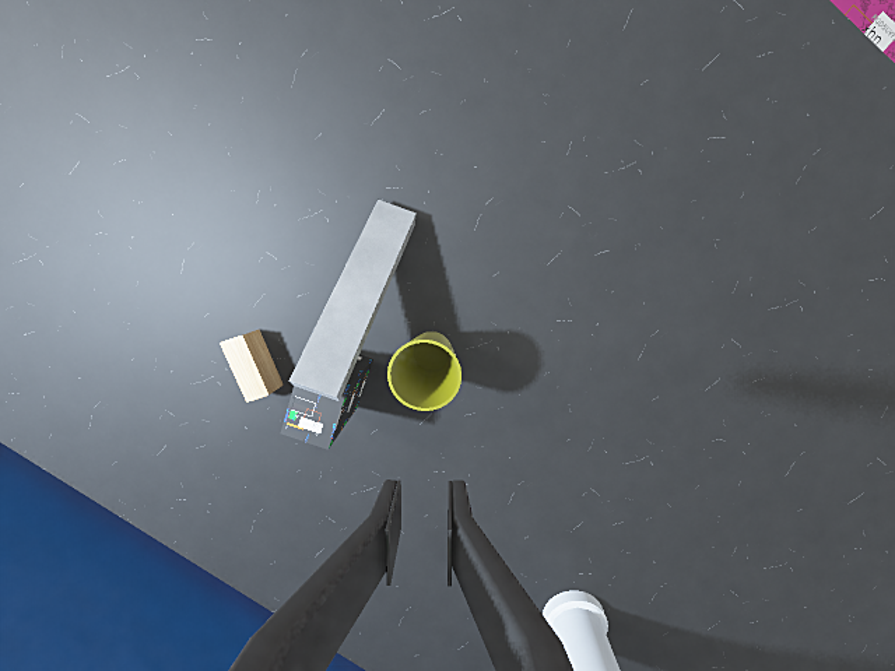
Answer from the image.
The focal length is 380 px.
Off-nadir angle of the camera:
11 deg
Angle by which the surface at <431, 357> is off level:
0 deg
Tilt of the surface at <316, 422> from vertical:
90 deg
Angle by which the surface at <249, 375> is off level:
1 deg
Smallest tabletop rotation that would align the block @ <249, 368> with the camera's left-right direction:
71 deg
